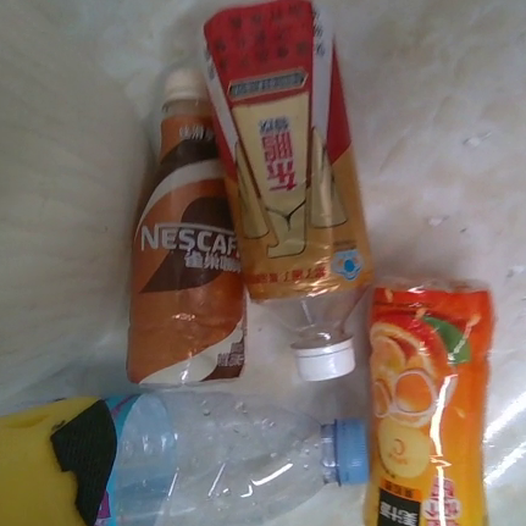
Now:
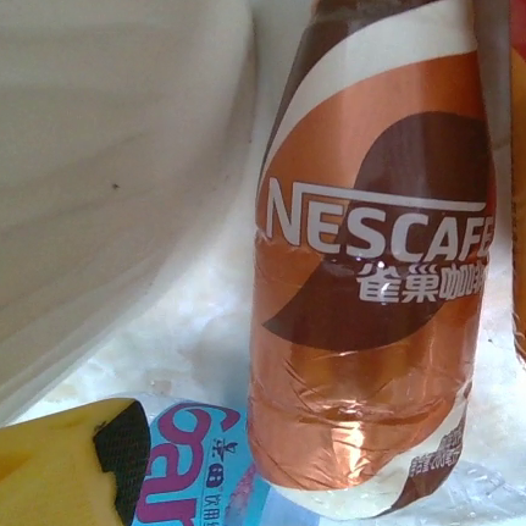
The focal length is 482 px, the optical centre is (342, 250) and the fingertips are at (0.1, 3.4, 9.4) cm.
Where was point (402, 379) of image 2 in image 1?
[207, 303]
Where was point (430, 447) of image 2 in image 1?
[226, 347]
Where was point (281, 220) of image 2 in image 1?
[149, 240]
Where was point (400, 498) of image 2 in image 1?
[214, 373]
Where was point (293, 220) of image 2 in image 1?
[155, 238]
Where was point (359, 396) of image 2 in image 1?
[188, 310]
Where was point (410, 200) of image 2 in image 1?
[203, 226]
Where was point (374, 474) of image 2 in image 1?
[197, 353]
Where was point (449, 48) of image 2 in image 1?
[209, 176]
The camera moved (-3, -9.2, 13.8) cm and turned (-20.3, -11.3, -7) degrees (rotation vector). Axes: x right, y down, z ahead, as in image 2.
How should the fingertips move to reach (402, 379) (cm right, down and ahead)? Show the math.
Same point in image 1: (207, 303)
Lens distortion: small
Without the rotation = (207, 303) rotated by (20.3, 11.3, 7) degrees = (309, 119)
Parallax in y = 119 - 379 = -260 px
Pixels from centre = 119 - 250 = -131 px
Depth = (focal length * move down - pixels from centre * move ahead) / parallax = (482 * (-9.2) - (-131) * 13.8) / (-260) = (-4434.4 - (-1807.8)) / (-260) = -2626.6 / (-260) = 10.1 cm
Right of the camera = (x - centre x) * depth / focal length = (402 - 342) * 10.1 / 482 = 1.3 cm
Down from the camera = (y - centre y) * depth / focal length = (379 - 250) * 10.1 / 482 = 2.7 cm
From the fingertips = (right, down, depth) - fingertips = (1.3, 2.7, 10.1) - (0.1, 3.4, 9.4) = (1.2, -0.7, 0.7) cm
Between the fingers? maybe
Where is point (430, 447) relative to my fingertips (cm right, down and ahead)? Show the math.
Same point in image 1: (226, 347)
Lens distortion: small
Without the rotation = (226, 347) rotated by (20.3, 11.3, 7) degrees = (324, 165)
Parallax in y = 165 - 447 = -282 px
Pixels from centre = 165 - 250 = -85 px
Depth = (focal length * move down - pixels from centre * move ahead) / parallax = (482 * (-9.2) - (-85) * 13.8) / (-282) = (-4434.4 - (-1173)) / (-282) = -3261.4 / (-282) = 11.6 cm
Right of the camera = (x - centre x) * depth / focal length = (430 - 342) * 11.6 / 482 = 2.1 cm
Down from the camera = (y - centre y) * depth / focal length = (447 - 250) * 11.6 / 482 = 4.7 cm
From the fingertips = (right, down, depth) - fingertips = (2.1, 4.7, 11.6) - (0.1, 3.4, 9.4) = (2.0, 1.3, 2.2) cm
Between the fingers? no
